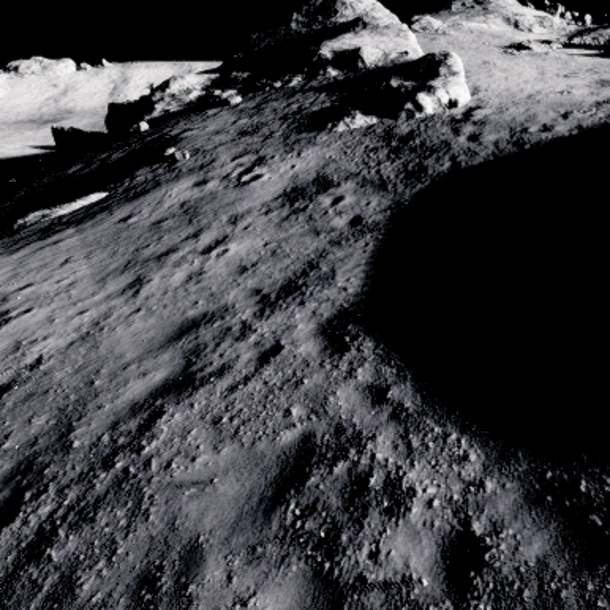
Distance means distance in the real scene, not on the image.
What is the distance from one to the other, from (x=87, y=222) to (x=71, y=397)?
10.1m

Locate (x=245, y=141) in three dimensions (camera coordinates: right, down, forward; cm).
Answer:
(-260, -742, 2239)

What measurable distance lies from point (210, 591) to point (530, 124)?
1803 cm

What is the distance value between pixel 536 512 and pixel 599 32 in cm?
5664

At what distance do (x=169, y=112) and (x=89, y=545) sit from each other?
111 ft

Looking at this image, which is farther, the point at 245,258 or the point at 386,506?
the point at 245,258

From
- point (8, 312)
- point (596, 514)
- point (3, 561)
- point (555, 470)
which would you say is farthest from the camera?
point (8, 312)

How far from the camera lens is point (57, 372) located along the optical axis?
8.77 metres

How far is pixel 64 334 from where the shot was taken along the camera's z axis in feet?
32.4

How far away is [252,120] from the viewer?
2606 cm

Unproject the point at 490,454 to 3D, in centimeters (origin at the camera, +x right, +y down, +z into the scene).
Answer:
(193, 150, 527)

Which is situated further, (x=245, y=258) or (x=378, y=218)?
(x=378, y=218)

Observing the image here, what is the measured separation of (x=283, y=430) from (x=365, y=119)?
60.0ft

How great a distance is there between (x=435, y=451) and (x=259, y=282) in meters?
5.69

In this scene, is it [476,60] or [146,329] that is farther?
[476,60]

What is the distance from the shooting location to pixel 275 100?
29596 mm

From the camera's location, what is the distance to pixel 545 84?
23.7 meters

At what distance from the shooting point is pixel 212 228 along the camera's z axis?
538 inches

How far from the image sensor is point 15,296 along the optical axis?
11.9 metres

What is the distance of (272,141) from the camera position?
21.6 metres

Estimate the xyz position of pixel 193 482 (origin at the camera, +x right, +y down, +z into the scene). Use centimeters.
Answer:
(-111, 179, 588)

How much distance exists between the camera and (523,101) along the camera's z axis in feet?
67.7

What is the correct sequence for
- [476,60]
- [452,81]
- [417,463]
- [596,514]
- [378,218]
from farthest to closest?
[476,60] > [452,81] > [378,218] > [417,463] > [596,514]
